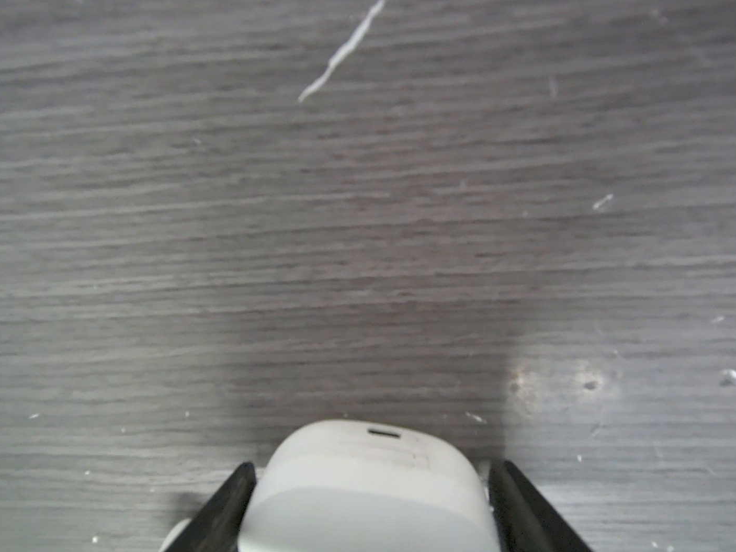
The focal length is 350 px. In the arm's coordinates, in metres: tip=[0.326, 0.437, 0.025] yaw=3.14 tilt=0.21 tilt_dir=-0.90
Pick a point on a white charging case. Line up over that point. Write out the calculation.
White charging case: at (370, 509)
Going straight down, the gripper lands at: (372, 480)
Offset right in the picture ≈ 0.002 m
Offset up in the picture ≈ 0.013 m (as if seen from straight overhead; perspective puts the point's pixel below the landing spot)
Picture right, in the arm's axes = (cos(yaw), sin(yaw)) = (cos(3.14), sin(3.14)) = (-1.000, 0.002)
Picture up, in the arm's axes = (-sin(yaw), cos(yaw)) = (-0.002, -1.000)
Move = offset right × picture right + offset up × picture up = 0.002 × (-1.000, 0.002) + 0.013 × (-0.002, -1.000) = (-0.002, -0.013) m
Goal = tip + move = (0.326, 0.437) + (-0.002, -0.013) = (0.324, 0.424) m
Length of the move = √((-0.002)² + (-0.013)²) = 0.013 m
Lined up to begin with (within 0.02 m)? 0.013 < 0.02, so yes
